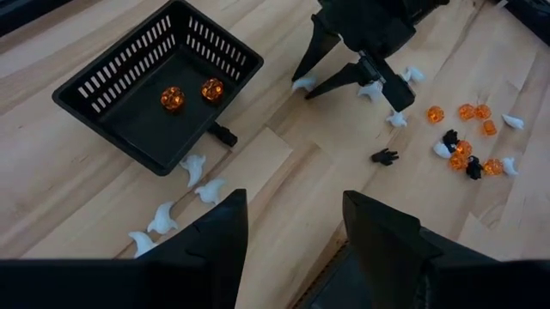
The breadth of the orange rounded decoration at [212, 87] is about 1.0 in.
